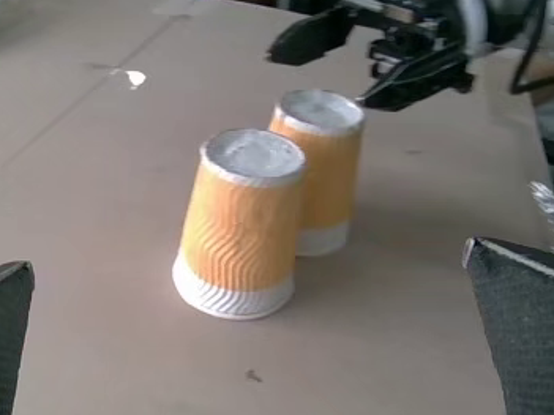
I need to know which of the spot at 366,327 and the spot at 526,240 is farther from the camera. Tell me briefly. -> I'd go with the spot at 526,240.
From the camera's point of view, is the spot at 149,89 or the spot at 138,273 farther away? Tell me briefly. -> I think the spot at 149,89.
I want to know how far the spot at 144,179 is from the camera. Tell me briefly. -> Approximately 44.7 centimetres.
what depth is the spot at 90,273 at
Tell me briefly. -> Close to 35.7 centimetres.
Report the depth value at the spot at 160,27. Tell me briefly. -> Somewhere near 69.4 centimetres.
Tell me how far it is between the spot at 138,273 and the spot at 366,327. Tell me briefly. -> Roughly 13.7 centimetres in a straight line.
